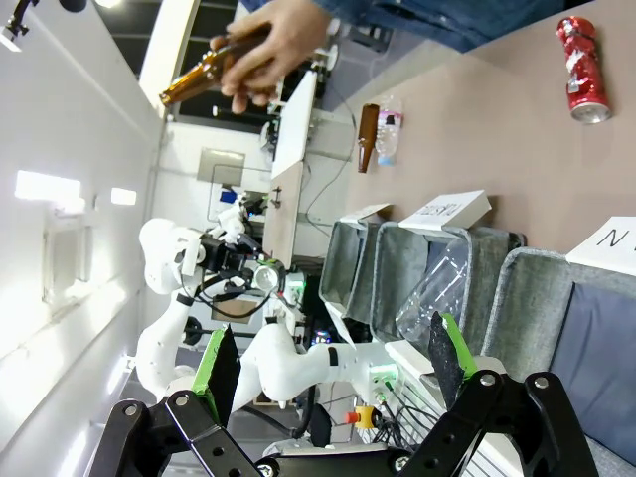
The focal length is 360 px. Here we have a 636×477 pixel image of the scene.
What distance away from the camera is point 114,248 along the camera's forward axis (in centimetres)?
370.1

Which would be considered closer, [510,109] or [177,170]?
[510,109]

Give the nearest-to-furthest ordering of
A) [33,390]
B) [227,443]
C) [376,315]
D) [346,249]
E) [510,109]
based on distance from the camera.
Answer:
[227,443]
[510,109]
[376,315]
[346,249]
[33,390]

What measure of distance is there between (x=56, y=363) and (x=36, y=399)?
0.424 metres

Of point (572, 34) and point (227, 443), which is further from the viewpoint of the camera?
point (572, 34)

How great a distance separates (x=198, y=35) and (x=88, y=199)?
3.792 meters

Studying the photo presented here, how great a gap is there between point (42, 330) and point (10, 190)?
103.7cm

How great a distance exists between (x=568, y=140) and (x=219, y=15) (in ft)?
21.002

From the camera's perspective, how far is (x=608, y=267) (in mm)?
228

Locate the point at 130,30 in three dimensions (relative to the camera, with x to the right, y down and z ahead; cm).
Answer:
(-291.9, -334.0, 442.4)

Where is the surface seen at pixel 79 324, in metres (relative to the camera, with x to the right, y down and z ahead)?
(-2.131, 0.709, 2.713)

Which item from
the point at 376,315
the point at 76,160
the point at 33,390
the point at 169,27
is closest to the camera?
the point at 376,315

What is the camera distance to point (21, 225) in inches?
69.50

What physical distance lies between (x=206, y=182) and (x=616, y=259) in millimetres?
5772

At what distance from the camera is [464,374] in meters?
0.106

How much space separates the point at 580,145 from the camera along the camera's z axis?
0.355 meters

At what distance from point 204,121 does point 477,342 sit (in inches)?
229.35

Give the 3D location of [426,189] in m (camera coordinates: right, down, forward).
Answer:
(0.221, -0.114, 0.713)

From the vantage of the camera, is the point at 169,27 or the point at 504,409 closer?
the point at 504,409

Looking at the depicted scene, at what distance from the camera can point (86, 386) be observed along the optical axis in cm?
277.4

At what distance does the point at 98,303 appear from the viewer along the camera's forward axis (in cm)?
322.0

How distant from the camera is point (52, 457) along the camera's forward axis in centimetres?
185.0

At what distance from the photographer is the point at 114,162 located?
11.414 ft
